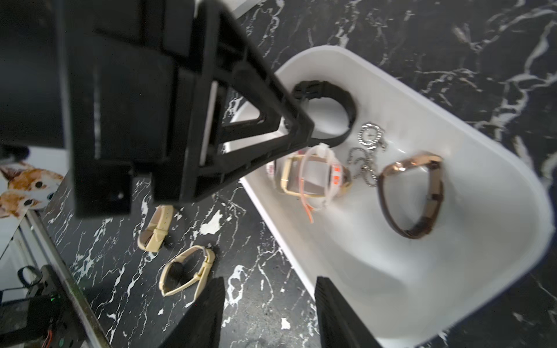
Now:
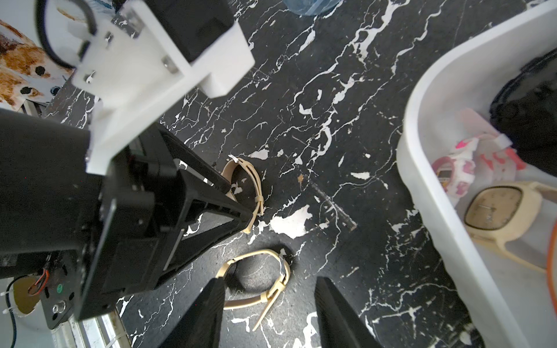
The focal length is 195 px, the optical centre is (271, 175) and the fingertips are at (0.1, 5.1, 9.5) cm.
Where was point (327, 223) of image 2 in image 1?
[231, 216]
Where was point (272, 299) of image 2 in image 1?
[202, 275]
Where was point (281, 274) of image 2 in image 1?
[205, 256]
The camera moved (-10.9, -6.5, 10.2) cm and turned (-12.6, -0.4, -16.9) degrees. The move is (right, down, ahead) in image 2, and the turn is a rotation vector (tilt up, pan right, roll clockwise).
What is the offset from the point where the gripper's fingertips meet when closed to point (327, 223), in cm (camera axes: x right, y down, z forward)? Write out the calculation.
Match in image 1: (231, 216)
Lens distortion: small
Corrected for the turn = (231, 216) rotated by (12.6, 0.4, 16.9) degrees = (229, 160)
Shift in x = 229 - 327 = -98 px
Pixels from centre = 229 - 271 = -42 px
Depth = (focal length * move right - pixels from centre * move ahead) / shift = (195 * (-10.9) - (-42) * 10.2) / (-98) = (-2125.5 - (-428.4)) / (-98) = -1697.1 / (-98) = 17.3 cm
Right of the camera ~ 5.0 cm
Down from the camera ~ 4.0 cm
From the fingertips = (right, down, depth) - fingertips = (5.0, 4.0, 17.3) - (0.1, 5.1, 9.5) = (4.9, -1.1, 7.8) cm
Between the fingers? no
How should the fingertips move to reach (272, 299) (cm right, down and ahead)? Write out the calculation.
Match in image 1: (202, 275)
Lens distortion: small
Corrected for the turn = (202, 275) rotated by (12.6, 0.4, 16.9) degrees = (190, 204)
Shift in y = 204 - 299 = -95 px
Pixels from centre = 204 - 175 = 29 px
Depth = (focal length * move down - pixels from centre * move ahead) / shift = (195 * (-6.5) - 29 * 10.2) / (-95) = (-1267.5 - 295.8) / (-95) = -1563.3 / (-95) = 16.5 cm
Right of the camera ~ 0.1 cm
Down from the camera ~ 9.7 cm
From the fingertips = (right, down, depth) - fingertips = (0.1, 9.7, 16.5) - (0.1, 5.1, 9.5) = (0.0, 4.6, 7.0) cm
Between the fingers? no
